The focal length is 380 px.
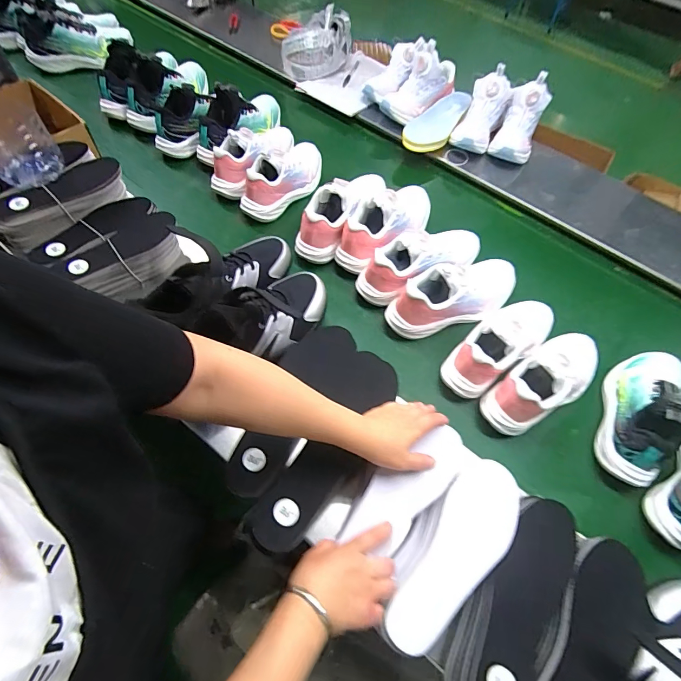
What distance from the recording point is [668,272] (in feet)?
2.551

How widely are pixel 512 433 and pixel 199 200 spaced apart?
0.752 meters

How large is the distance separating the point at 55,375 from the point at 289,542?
1.060 feet

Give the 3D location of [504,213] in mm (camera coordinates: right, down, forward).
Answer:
(378, -293, 881)

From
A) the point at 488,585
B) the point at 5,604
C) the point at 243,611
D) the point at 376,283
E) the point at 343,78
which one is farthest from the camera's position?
the point at 343,78

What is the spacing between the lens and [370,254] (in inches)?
27.26

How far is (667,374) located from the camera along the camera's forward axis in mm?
599

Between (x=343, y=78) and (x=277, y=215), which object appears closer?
(x=277, y=215)

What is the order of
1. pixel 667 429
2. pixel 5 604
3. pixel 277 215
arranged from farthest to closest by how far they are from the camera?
pixel 277 215, pixel 667 429, pixel 5 604

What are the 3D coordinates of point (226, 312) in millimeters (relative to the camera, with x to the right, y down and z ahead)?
(-148, -37, 497)

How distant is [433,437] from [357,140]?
0.822 meters

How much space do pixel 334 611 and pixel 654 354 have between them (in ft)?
2.088

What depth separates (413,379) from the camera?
2.121 ft

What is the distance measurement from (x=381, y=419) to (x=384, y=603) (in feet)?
0.627

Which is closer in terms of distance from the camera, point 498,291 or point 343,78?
point 498,291

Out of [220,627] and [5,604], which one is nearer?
[5,604]

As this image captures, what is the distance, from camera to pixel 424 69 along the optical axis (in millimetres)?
889

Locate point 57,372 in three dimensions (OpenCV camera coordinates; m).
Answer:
(-0.155, 0.018, 0.209)

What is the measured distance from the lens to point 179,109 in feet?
2.721

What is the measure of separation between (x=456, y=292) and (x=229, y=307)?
0.357 metres

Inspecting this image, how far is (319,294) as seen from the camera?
2.046ft

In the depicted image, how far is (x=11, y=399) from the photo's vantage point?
188 millimetres

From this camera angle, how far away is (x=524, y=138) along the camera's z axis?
0.870 m
